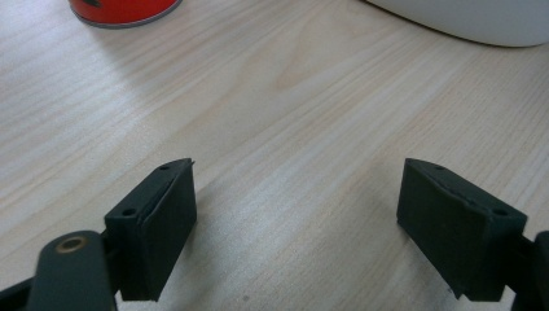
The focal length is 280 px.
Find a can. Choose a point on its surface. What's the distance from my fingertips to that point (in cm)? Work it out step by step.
Where the fingertips would meet: pixel (298, 174), depth ≈ 11.4 cm
Can: pixel (113, 14), depth ≈ 15.0 cm
Forward = object depth - fingertip depth = 15.0 - 11.4 = 3.6 cm
Right of the fingertips ≈ -9.7 cm
Down from the fingertips ≈ -8.3 cm
Total distance = sqrt(forward^2 + right^2 + down^2) = sqrt(3.6^2 + (-9.7)^2 + (-8.3)^2) = 13.3 cm
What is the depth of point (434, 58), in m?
0.149
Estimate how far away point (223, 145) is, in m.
0.121
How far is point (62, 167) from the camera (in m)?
0.115
